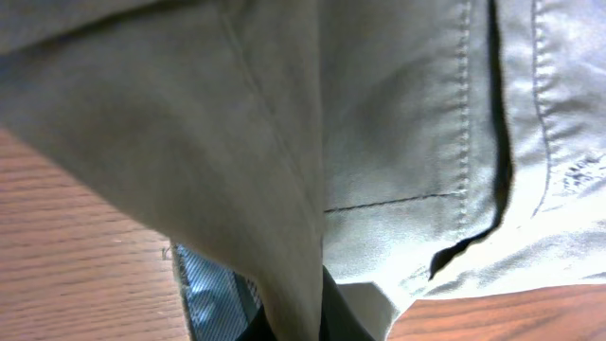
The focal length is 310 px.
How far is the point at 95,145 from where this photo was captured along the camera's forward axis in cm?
9.4

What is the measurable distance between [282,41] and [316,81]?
1.7cm

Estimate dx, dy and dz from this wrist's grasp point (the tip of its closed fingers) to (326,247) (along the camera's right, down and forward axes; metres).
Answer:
(0.009, -0.004, 0.025)

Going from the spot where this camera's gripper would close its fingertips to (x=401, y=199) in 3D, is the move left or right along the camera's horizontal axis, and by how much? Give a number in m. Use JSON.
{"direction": "right", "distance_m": 0.039}

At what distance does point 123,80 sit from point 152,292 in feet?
0.253

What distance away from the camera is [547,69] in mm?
122

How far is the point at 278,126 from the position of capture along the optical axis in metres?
0.106

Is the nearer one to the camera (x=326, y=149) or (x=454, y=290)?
(x=326, y=149)

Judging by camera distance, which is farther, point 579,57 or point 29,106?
point 579,57

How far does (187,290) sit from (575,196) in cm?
17.4

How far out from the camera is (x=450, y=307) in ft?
0.515

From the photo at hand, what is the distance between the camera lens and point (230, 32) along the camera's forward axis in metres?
0.094

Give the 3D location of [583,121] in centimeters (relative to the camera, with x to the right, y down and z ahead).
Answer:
(12.1, -2.1, 13.1)

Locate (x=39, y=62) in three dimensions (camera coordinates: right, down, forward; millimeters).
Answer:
(-73, -30, 84)

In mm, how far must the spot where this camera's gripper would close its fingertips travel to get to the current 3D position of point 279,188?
32

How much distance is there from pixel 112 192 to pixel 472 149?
13.3 centimetres

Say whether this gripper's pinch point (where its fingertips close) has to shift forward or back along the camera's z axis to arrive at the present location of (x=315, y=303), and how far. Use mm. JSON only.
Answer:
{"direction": "back", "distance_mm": 27}

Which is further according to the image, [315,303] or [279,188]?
[279,188]

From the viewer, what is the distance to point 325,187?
0.378ft

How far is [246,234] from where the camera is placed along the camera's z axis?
0.102m

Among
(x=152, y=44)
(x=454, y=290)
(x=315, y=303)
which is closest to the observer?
(x=315, y=303)

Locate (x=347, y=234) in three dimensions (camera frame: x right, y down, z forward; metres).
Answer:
(0.017, 0.025, 0.121)

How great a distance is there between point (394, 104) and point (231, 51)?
5.9 centimetres

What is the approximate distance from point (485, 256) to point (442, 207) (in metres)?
0.044

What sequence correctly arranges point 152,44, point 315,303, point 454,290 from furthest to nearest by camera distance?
point 454,290 → point 152,44 → point 315,303

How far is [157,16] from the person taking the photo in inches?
3.45

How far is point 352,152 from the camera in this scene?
0.113m
